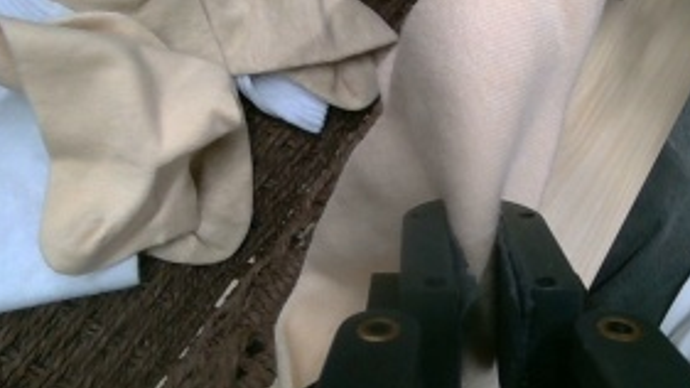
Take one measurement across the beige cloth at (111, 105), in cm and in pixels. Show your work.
Physical span ≈ 9.9 cm
Endpoints: (103, 16), (125, 255)
Span in the image = √((125 - 103)² + (255 - 16)²) = 240 px
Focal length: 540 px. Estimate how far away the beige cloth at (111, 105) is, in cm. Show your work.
Depth = focal length × physical span / span in the image = 540 × 9.9 / 240 = 22.3 cm
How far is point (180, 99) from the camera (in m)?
0.218
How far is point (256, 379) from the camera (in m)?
0.261
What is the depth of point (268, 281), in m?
0.268
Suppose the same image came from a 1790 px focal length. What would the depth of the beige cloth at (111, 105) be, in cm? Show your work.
Depth = focal length × physical span / span in the image = 1790 × 9.9 / 240 = 73.8 cm
